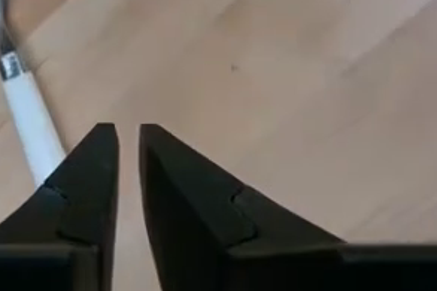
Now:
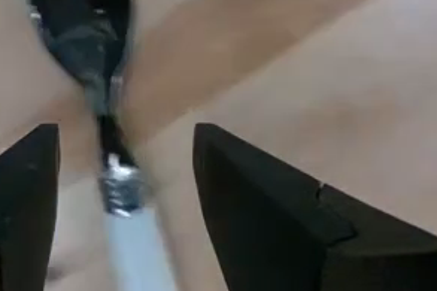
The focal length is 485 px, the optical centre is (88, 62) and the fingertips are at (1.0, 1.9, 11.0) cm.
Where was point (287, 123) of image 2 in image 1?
[102, 15]
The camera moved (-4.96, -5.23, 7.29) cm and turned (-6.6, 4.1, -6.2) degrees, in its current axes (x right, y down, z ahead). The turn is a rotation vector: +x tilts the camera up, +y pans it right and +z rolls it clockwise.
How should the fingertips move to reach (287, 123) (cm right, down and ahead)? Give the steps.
Same point in image 1: (102, 15)
Lens distortion: small
Corrected for the turn = (102, 15) rotated by (6.6, -4.1, 6.2) degrees = (75, -42)
Disparity in x = 75 - 287 = -212 px
Pixels from centre = 75 - 88 = -13 px
Depth = (focal length * move right - pixels from centre * move ahead) / disparity = (485 * (-4.96) - (-13) * 7.29) / (-212) = (-2405.6 - (-94.77)) / (-212) = -2310.83 / (-212) = 10.9 cm
Right of the camera = (x - centre x) * depth / focal length = (287 - 88) * 10.9 / 485 = 4.5 cm
Down from the camera = (y - centre y) * depth / focal length = (123 - 62) * 10.9 / 485 = 1.4 cm
Offset = (right, down, depth) - fingertips = (4.5, 1.4, 10.9) - (1.0, 1.9, 11.0) = (3.5, -0.5, -0.1) cm
If I closed now, would that point be between the fingertips? maybe
